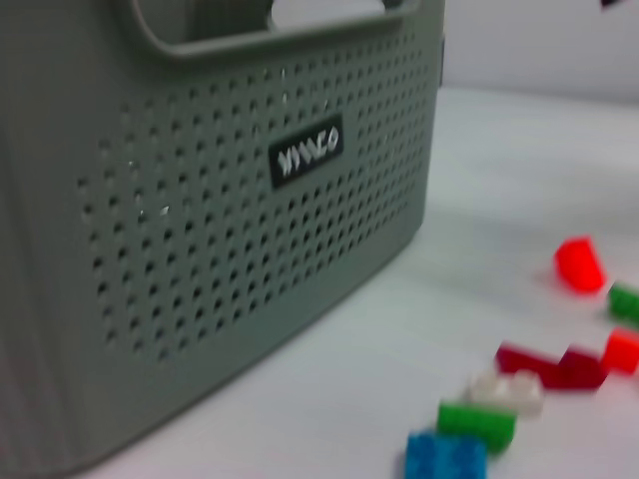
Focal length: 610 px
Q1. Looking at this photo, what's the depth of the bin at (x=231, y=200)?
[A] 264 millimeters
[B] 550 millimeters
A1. A

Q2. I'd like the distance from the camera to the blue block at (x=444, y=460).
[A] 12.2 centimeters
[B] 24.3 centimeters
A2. B

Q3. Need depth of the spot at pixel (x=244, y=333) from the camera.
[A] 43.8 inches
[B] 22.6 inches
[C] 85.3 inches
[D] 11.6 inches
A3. D

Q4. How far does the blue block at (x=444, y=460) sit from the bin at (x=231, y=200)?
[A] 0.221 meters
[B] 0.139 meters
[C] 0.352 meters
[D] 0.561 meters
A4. B

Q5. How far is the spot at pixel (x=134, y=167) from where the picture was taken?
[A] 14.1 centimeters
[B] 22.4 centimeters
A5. B

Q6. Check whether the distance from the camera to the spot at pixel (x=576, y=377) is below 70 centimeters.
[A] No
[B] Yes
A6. B

